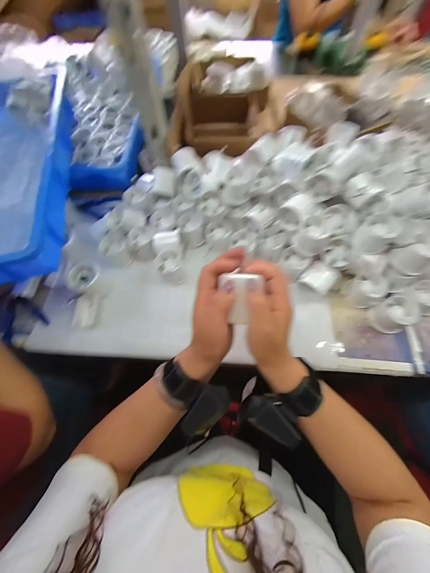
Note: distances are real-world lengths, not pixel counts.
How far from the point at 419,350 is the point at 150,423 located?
0.46 m

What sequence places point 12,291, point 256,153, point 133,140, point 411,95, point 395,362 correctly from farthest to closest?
1. point 411,95
2. point 133,140
3. point 256,153
4. point 12,291
5. point 395,362

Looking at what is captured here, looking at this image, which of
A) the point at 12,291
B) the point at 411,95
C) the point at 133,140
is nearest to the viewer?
the point at 12,291

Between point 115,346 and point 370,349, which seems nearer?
point 370,349

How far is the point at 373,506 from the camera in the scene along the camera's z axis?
263 mm

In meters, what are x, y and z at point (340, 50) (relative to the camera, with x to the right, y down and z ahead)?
(0.421, -0.791, 0.772)

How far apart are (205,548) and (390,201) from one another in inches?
21.40

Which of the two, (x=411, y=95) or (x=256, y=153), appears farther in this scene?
(x=411, y=95)

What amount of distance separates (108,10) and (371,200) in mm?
500

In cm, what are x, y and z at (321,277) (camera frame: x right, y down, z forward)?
(19.1, -1.7, 41.3)

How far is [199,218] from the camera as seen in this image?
0.50 meters

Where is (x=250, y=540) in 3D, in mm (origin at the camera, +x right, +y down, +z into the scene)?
(32, 229, 208)

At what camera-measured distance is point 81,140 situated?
62.6 centimetres

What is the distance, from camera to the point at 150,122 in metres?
0.45

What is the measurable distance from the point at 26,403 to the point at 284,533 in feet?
1.16

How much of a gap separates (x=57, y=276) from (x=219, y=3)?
7.940 ft

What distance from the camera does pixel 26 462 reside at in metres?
0.33

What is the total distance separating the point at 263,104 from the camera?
2.312 ft

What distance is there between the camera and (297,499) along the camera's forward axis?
0.37 metres

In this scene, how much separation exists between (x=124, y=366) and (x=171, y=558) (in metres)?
0.54

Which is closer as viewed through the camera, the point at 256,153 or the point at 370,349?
the point at 370,349

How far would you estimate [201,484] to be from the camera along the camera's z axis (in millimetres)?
255

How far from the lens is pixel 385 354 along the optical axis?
1.291ft
